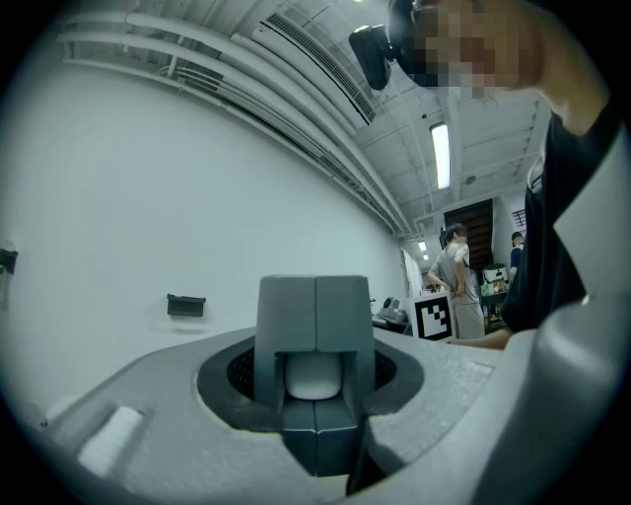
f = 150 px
how far is the surface at (259,213) from the surface at (345,240) in real life
A rough figure will do. 3 feet
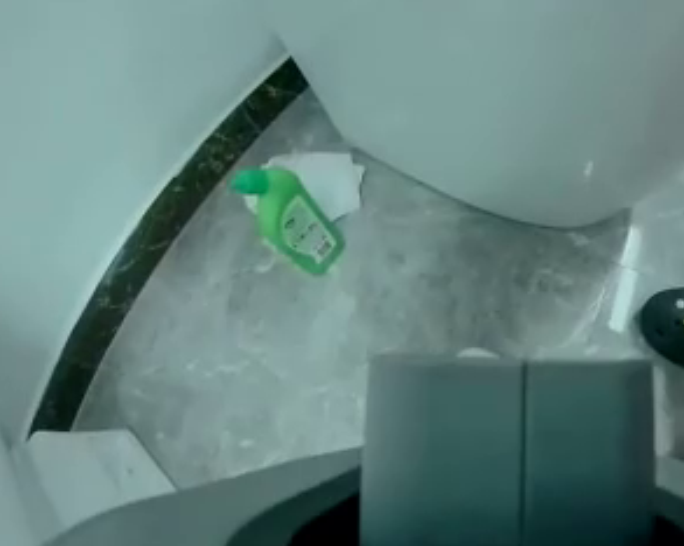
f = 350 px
how far is the surface at (577,103) from the surface at (391,103) in real life
A rough figure will do. 1 foot
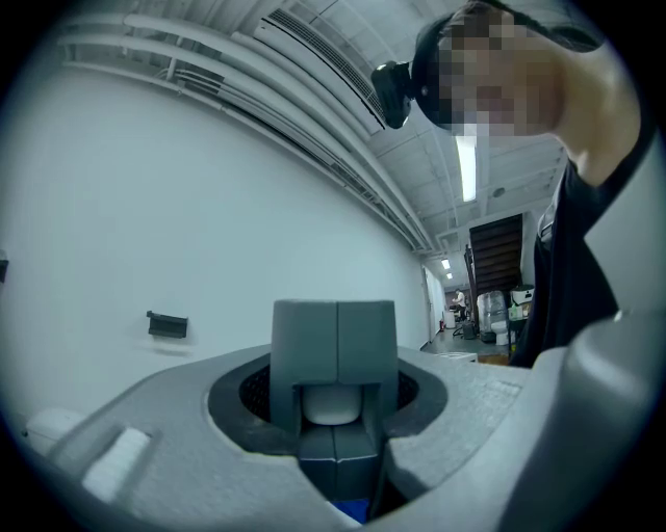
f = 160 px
how far is the surface at (239,327) from the surface at (425,149) in real life
A rough figure will do. 8 feet
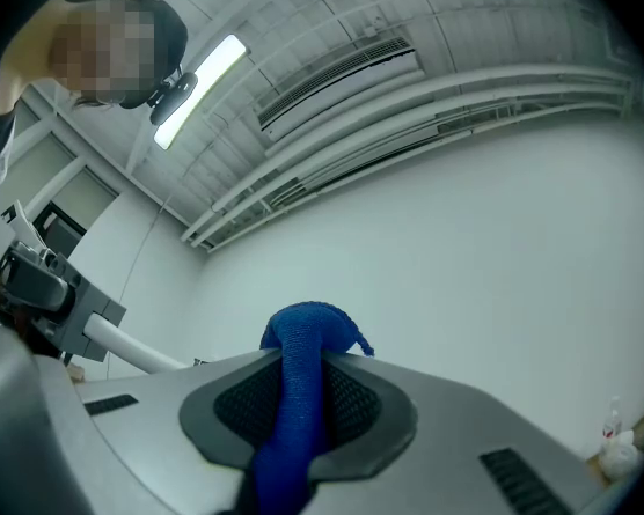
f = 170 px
how far is the surface at (239,141) from the surface at (377,208) in real life
A rough figure will do. 5 feet
